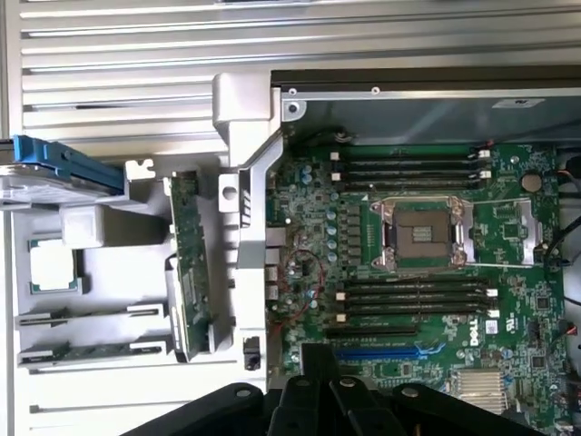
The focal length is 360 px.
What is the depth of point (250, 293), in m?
0.209
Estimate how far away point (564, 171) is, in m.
0.343
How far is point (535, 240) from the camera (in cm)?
30.4
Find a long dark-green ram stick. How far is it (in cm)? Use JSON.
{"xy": [192, 272], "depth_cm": 31.4}
